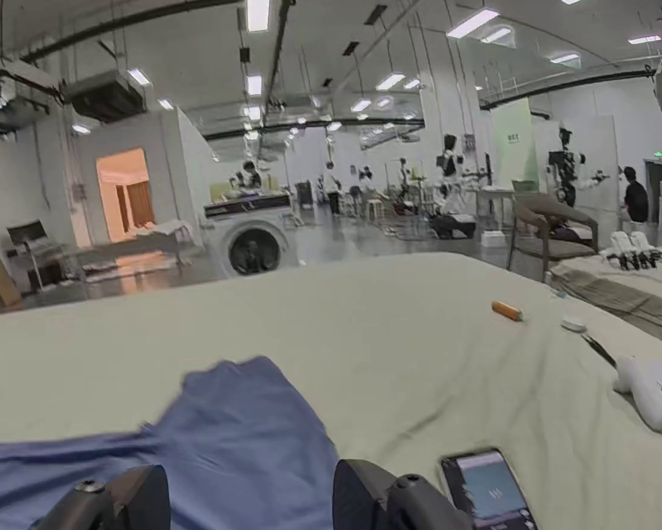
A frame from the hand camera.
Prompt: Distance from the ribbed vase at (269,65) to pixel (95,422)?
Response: I can't spot any ribbed vase.

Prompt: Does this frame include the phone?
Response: Yes.

